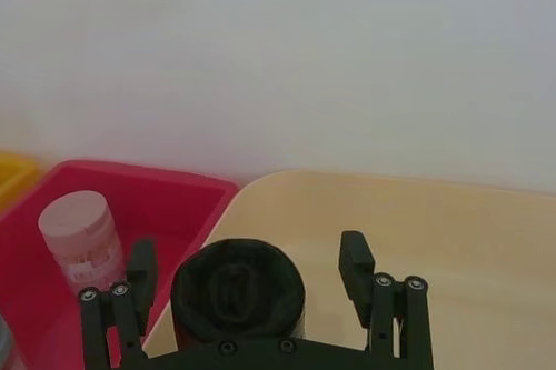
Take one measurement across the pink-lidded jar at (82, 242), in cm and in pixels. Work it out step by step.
Physical size ≈ 4.6 cm
Edges: (53, 254), (115, 230)
Apparent size = √((115 − 53)² + (254 − 230)²) = 66 px
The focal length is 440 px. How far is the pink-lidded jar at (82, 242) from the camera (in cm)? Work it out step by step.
Distance = focal length × physical size ÷ apparent size = 440 × 4.6 ÷ 66 = 30.7 cm
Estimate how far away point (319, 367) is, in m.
0.105
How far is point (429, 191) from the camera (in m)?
0.304
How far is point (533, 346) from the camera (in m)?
0.276
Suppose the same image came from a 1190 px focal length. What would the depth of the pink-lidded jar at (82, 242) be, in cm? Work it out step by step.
Distance = focal length × physical size ÷ apparent size = 1190 × 4.6 ÷ 66 = 82.9 cm
